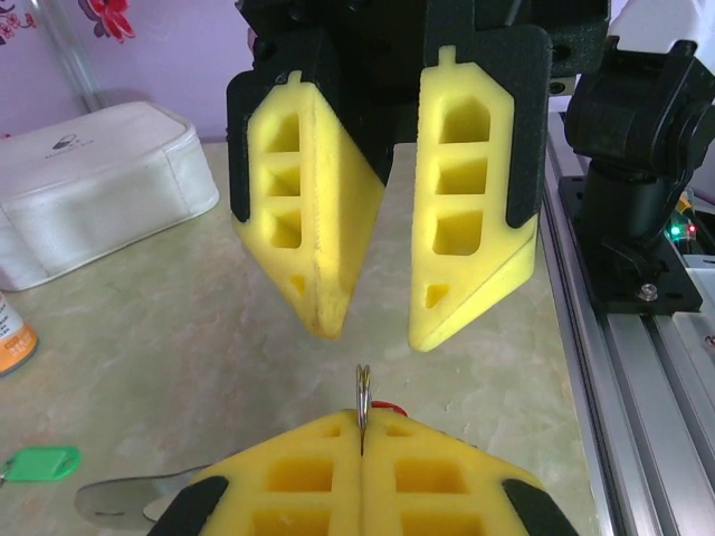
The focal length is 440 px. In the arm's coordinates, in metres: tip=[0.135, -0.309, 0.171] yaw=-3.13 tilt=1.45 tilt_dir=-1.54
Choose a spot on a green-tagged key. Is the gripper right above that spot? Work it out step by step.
Green-tagged key: pixel (34, 463)
Where the gripper would land: below the image
Gap right in the image ≈ -0.232 m
Gap up in the image ≈ 0.086 m
Image right, in the arm's axes = (cos(yaw), sin(yaw)) = (cos(-3.13), sin(-3.13)) = (-1.000, -0.012)
Image up, in the arm's axes = (-sin(yaw), cos(yaw)) = (0.012, -1.000)
Move = gap right × image right + gap up × image up = -0.232 × (-1.000, -0.012) + 0.086 × (0.012, -1.000) = (0.233, -0.083) m
Goal = tip + move = (0.135, -0.309) + (0.233, -0.083) = (0.368, -0.392) m
Length of the move = √(0.233² + (-0.083)²) = 0.247 m
Lined up (within 0.02 m)? 0.247 ≥ 0.02, so no
